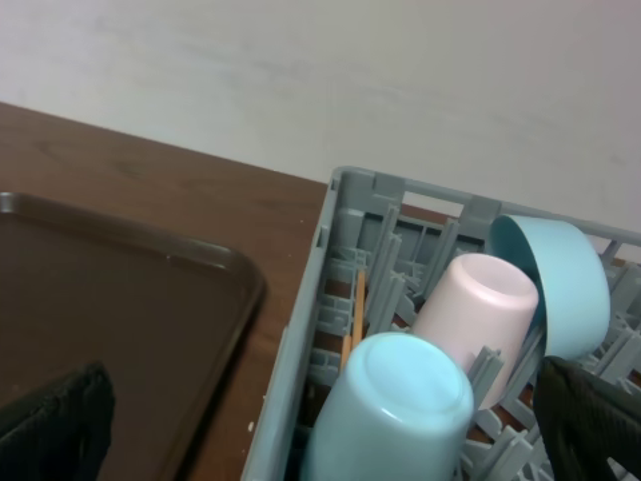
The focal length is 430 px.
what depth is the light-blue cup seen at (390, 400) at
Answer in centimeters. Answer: 17.5 centimeters from the camera.
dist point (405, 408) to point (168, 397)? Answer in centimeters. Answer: My estimate is 17.1 centimeters.
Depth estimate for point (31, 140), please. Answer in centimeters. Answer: Around 55.4 centimeters.
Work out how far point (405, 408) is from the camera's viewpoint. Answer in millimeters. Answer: It's about 173 millimeters away.
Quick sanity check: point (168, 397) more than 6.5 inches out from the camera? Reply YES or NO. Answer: YES.
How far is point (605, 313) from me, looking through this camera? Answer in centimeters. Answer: About 27.7 centimeters.
